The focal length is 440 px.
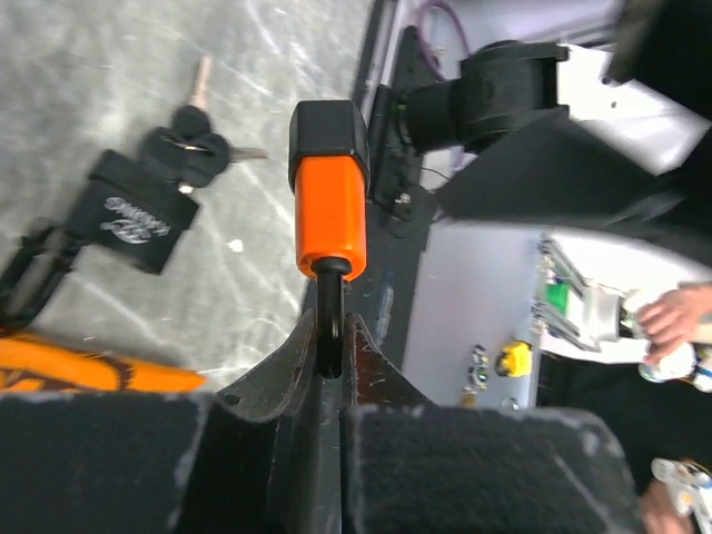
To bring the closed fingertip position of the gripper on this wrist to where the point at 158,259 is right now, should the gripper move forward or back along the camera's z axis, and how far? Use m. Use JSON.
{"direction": "forward", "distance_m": 0.088}

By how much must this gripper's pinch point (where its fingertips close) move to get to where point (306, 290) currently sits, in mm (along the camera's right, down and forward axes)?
(-33, 0, 207)

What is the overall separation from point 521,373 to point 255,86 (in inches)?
22.08

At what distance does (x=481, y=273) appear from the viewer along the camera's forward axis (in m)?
0.605

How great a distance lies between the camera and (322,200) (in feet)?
0.359

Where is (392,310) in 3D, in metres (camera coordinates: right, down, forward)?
(0.038, 0.042, 0.442)

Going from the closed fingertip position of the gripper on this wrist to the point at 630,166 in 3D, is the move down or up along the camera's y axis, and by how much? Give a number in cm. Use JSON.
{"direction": "up", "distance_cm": 5.7}

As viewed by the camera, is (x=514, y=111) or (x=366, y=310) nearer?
(x=514, y=111)

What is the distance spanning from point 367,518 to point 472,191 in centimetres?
15.2

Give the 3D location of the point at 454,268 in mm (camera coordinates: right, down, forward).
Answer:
(124, -1, 543)

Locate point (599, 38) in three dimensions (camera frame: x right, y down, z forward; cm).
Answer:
(34.8, -32.9, 61.3)

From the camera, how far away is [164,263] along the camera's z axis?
0.789 ft

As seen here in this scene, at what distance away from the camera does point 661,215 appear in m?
0.152

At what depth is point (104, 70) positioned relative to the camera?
23.7 cm

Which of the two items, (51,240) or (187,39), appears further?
(187,39)

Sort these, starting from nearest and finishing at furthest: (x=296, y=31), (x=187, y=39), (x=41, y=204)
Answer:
(x=41, y=204) → (x=187, y=39) → (x=296, y=31)

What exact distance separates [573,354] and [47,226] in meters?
1.071

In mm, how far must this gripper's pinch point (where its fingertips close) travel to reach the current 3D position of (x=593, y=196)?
104

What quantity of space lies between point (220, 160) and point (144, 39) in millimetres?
80

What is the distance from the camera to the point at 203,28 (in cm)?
28.1

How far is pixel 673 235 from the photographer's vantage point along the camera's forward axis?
0.155m

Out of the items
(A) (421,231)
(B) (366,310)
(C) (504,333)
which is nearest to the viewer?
(B) (366,310)

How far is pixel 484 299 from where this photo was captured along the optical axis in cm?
61.3

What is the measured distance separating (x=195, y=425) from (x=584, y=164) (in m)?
0.174

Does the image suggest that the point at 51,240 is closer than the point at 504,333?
Yes

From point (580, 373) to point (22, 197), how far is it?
1094 mm

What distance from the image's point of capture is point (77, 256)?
0.730 feet
